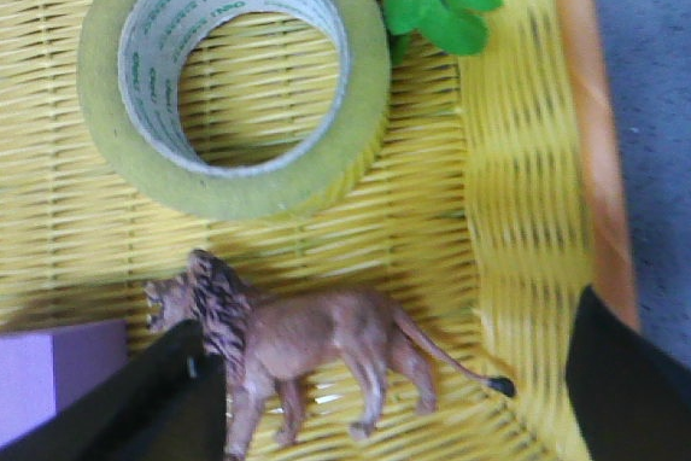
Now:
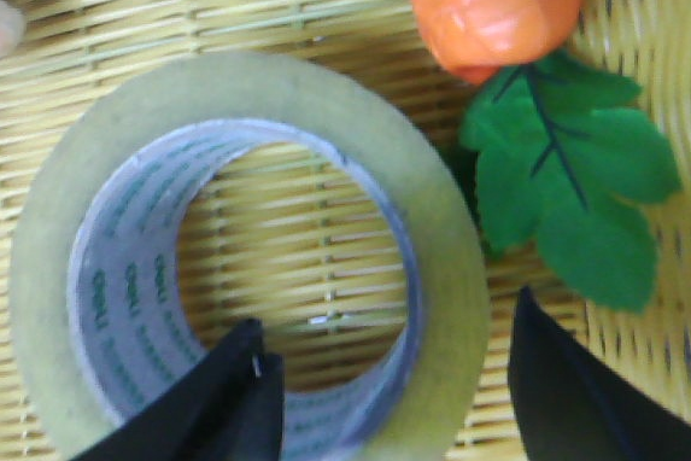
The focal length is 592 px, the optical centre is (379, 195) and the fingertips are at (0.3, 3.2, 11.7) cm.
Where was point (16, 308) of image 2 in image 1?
[82, 64]
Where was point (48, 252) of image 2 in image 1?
[107, 29]
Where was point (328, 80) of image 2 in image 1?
out of view
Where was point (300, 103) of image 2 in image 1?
out of view
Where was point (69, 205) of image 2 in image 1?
[123, 0]
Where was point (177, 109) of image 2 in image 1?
out of view
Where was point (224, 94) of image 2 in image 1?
out of view
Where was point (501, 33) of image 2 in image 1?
out of view
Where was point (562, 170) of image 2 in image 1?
out of view
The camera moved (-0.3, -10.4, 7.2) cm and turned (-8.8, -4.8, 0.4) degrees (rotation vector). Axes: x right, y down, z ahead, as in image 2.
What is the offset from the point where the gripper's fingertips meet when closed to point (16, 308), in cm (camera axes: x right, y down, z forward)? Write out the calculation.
Match in image 1: (82, 64)
Lens distortion: small
Corrected for the turn = (82, 64) rotated by (8.8, 4.8, -0.4) degrees = (129, -26)
Disparity in y = -26 - 308 = -334 px
Pixels from centre = -26 - 195 = -221 px
Depth = (focal length * move down - pixels from centre * move ahead) / disparity = (592 * (-10.4) - (-221) * 7.2) / (-334) = (-6156.8 - (-1591.2)) / (-334) = -4565.6 / (-334) = 13.7 cm
Right of the camera = (x - centre x) * depth / focal length = (16 - 379) * 13.7 / 592 = -8.4 cm
Down from the camera = (y - centre y) * depth / focal length = (308 - 195) * 13.7 / 592 = 2.6 cm
From the fingertips = (right, down, depth) - fingertips = (-8.4, 2.6, 13.7) - (0.3, 3.2, 11.7) = (-8.7, -0.6, 2.0) cm
Between the fingers? no
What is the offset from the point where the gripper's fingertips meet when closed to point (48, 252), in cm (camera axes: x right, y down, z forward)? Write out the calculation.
Match in image 1: (107, 29)
Lens distortion: small
Corrected for the turn = (107, 29) rotated by (8.8, 4.8, -0.4) degrees = (150, -65)
Disparity in y = -65 - 252 = -317 px
Pixels from centre = -65 - 195 = -260 px
Depth = (focal length * move down - pixels from centre * move ahead) / disparity = (592 * (-10.4) - (-260) * 7.2) / (-317) = (-6156.8 - (-1872)) / (-317) = -4284.8 / (-317) = 13.5 cm
Right of the camera = (x - centre x) * depth / focal length = (48 - 379) * 13.5 / 592 = -7.5 cm
Down from the camera = (y - centre y) * depth / focal length = (252 - 195) * 13.5 / 592 = 1.3 cm
From the fingertips = (right, down, depth) - fingertips = (-7.5, 1.3, 13.5) - (0.3, 3.2, 11.7) = (-7.8, -1.9, 1.8) cm
Between the fingers? no
